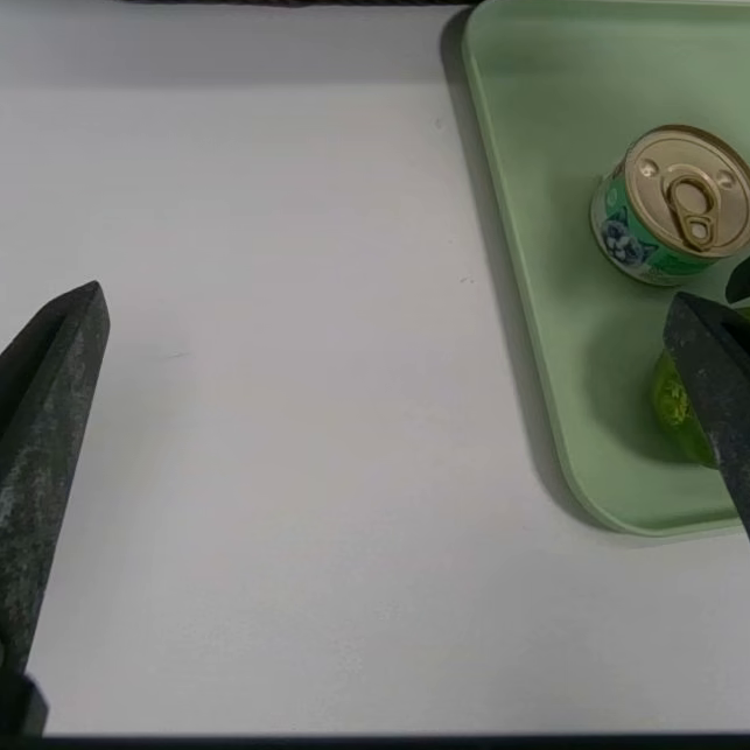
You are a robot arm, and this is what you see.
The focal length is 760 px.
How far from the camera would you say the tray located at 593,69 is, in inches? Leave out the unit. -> 15.1
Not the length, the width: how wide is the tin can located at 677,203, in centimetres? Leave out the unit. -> 7.5
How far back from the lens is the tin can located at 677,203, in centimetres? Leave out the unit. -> 31.8
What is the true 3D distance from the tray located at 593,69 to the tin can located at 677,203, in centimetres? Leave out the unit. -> 10.5
